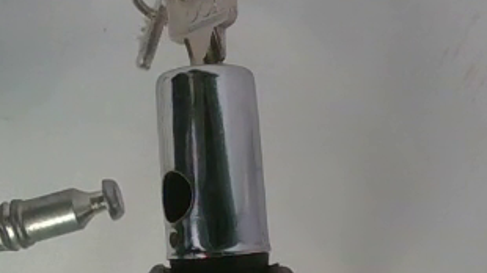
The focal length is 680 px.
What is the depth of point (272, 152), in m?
0.259
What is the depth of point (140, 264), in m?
0.249
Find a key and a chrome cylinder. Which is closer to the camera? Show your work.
Key: at (200, 13), depth ≈ 16.0 cm
Chrome cylinder: at (214, 206), depth ≈ 13.7 cm
Compare the depths: 13.7 < 16.0
Answer: chrome cylinder
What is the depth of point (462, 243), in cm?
27.7
